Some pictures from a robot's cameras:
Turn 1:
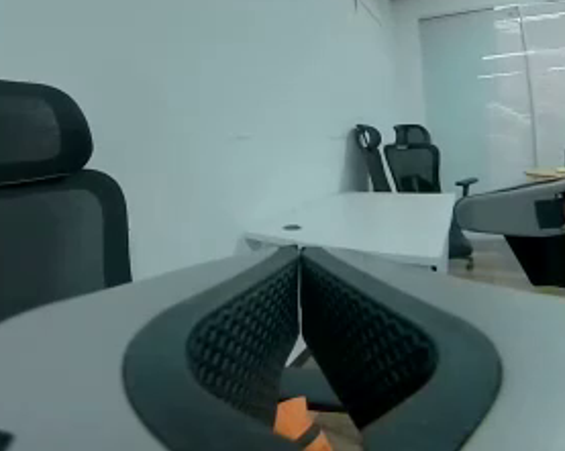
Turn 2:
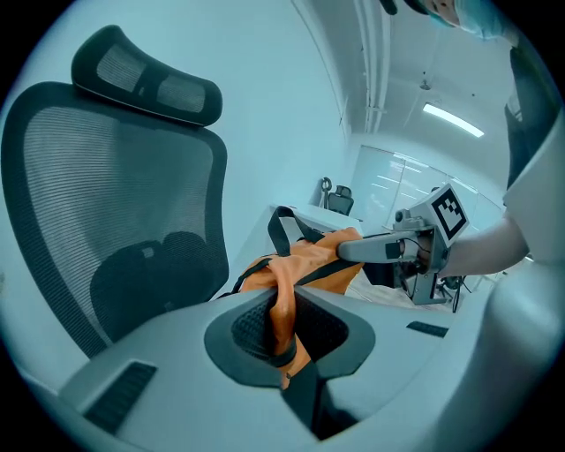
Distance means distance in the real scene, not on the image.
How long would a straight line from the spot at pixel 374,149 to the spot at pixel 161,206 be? 415.9 cm
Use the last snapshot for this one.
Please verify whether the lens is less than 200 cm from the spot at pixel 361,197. nope
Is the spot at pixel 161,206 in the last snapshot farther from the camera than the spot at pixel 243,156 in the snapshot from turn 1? nope
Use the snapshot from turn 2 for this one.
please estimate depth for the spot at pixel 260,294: 8.8 cm
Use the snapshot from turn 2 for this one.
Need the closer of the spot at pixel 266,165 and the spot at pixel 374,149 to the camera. the spot at pixel 266,165
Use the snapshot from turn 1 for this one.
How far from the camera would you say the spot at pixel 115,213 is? 59.4 cm
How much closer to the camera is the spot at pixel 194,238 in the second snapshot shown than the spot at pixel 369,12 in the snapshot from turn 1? 187.7 cm
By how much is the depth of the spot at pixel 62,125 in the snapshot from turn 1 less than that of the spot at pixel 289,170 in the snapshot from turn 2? 57.9 cm
